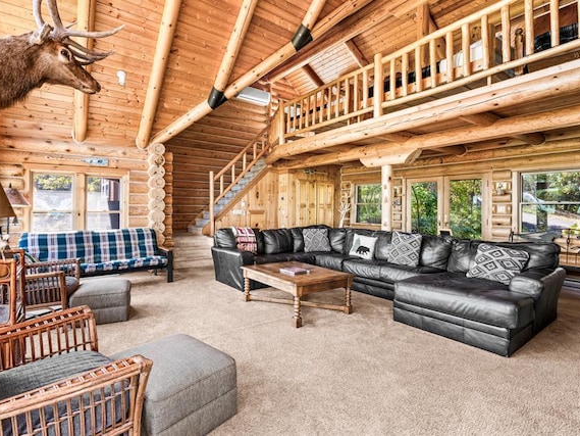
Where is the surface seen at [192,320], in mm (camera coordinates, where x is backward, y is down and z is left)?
(-3589, 1114, 1070)

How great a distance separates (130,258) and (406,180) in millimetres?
6006

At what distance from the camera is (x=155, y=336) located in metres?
3.14

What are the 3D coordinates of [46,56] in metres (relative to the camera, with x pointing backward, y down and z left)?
(-2.14, -1.06, 1.60)

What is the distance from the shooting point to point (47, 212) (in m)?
5.66

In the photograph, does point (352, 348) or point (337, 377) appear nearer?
point (337, 377)

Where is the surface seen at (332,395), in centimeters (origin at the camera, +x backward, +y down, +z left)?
(-212, 114, -27)

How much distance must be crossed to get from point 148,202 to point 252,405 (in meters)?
5.26

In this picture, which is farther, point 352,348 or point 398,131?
point 398,131

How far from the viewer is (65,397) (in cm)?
107

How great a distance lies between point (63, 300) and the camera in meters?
3.12

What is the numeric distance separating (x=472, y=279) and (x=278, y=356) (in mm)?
2345

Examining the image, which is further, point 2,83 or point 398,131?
point 398,131

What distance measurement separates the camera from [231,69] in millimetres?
5005

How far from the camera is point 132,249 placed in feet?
17.5

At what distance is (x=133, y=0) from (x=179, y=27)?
628 millimetres

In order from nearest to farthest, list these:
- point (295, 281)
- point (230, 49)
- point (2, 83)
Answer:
point (2, 83) → point (295, 281) → point (230, 49)

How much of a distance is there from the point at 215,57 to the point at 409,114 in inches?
121

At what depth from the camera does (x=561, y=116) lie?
3.91 m

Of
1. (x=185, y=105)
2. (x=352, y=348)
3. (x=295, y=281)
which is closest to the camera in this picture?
(x=352, y=348)

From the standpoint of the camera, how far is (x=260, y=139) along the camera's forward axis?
8.95 m

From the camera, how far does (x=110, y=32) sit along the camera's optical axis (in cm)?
221

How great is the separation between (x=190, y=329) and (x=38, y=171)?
14.2 ft
